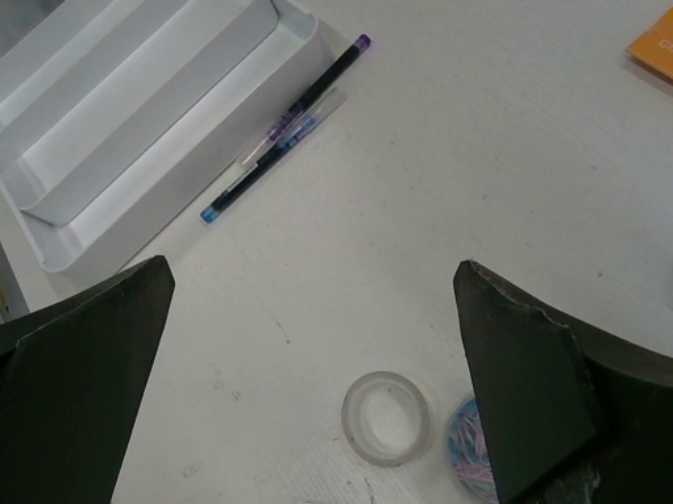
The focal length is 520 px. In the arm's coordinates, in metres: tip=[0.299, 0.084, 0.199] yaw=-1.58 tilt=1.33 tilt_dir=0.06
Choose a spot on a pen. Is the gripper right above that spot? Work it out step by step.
Pen: at (308, 99)
Where the gripper would land: (403, 366)
Gap right in the image ≈ -0.062 m
Gap up in the image ≈ 0.200 m
Image right, in the arm's axes = (cos(yaw), sin(yaw)) = (cos(-1.58), sin(-1.58)) = (-0.009, -1.000)
Image up, in the arm's axes = (-sin(yaw), cos(yaw)) = (1.000, -0.009)
Move = gap right × image right + gap up × image up = -0.062 × (-0.009, -1.000) + 0.200 × (1.000, -0.009) = (0.201, 0.060) m
New position = tip + move = (0.299, 0.084) + (0.201, 0.060) = (0.500, 0.144) m
Distance to move = √(0.201² + 0.060²) = 0.210 m
Lined up (within 0.02 m)? 0.210 ≥ 0.02, so no
